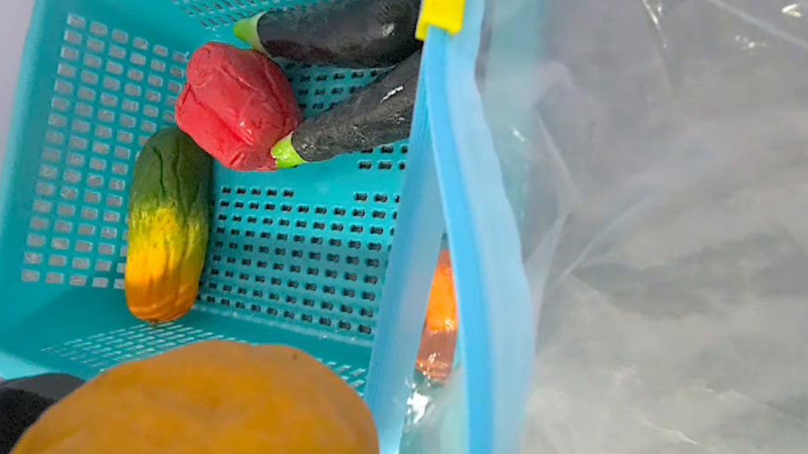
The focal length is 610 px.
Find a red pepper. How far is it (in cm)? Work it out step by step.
Position in the image: (236, 113)
Endpoints: (182, 91), (296, 127)
Size in pixels = sqrt((296 - 182)^2 + (127 - 91)^2) = 120 px
True size: about 7.3 cm
Distance = focal length * true size / size in pixels = 610 * 7.3 / 120 = 37.1 cm
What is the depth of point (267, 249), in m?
0.40
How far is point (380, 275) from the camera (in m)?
0.35
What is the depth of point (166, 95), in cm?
44.7
